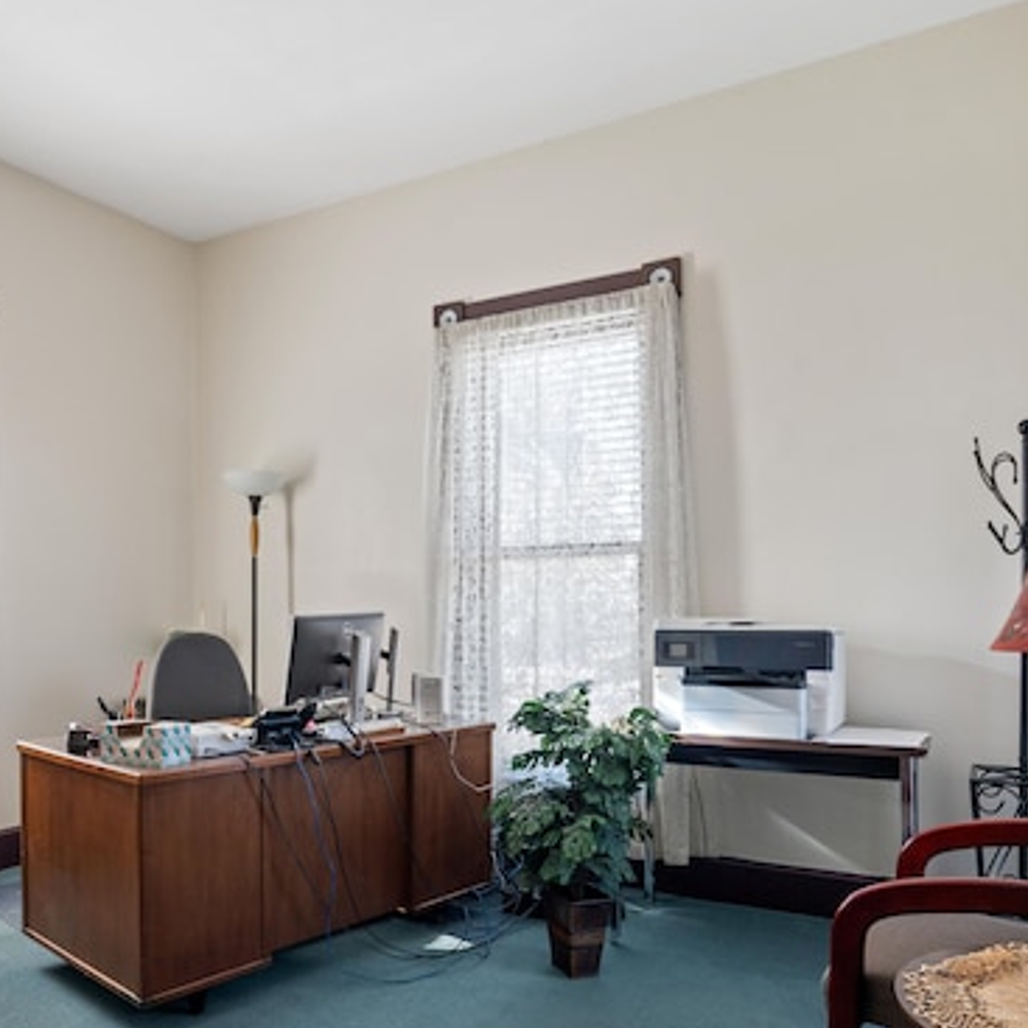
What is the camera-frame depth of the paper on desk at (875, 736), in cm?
313.1
